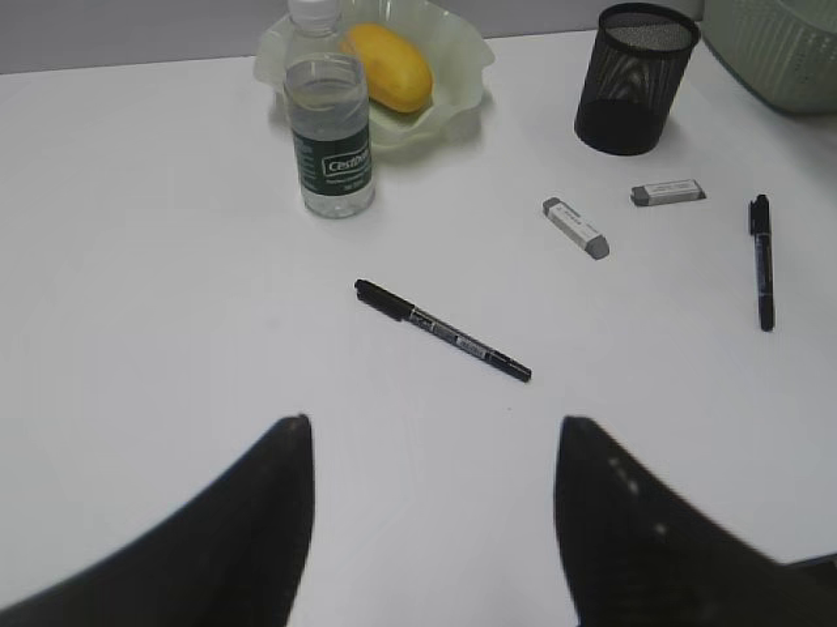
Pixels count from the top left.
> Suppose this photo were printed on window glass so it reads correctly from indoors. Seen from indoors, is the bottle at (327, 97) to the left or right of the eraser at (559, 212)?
left
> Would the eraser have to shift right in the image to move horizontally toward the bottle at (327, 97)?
no
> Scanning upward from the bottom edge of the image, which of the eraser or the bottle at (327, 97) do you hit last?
the bottle
